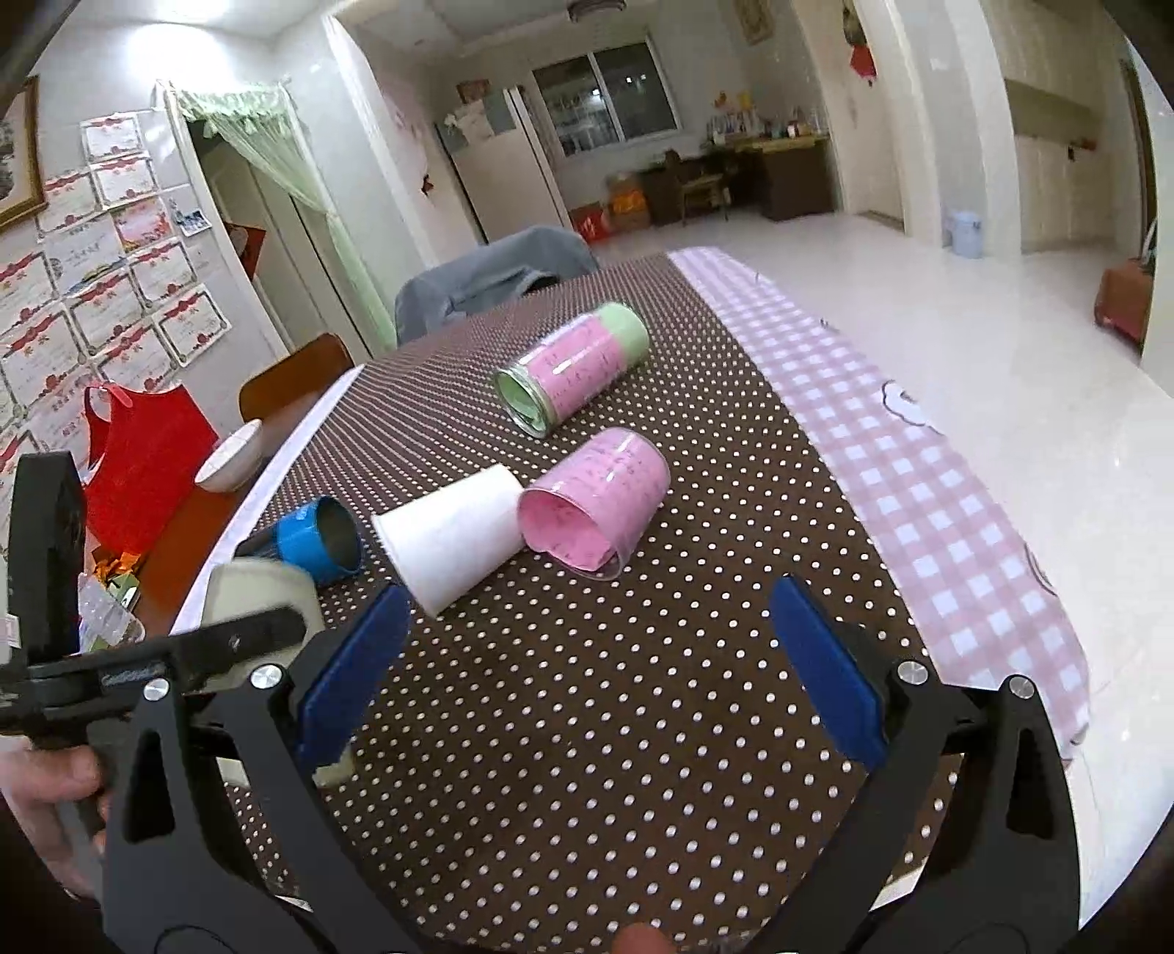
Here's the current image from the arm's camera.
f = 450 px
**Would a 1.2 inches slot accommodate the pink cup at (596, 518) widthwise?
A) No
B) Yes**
A)

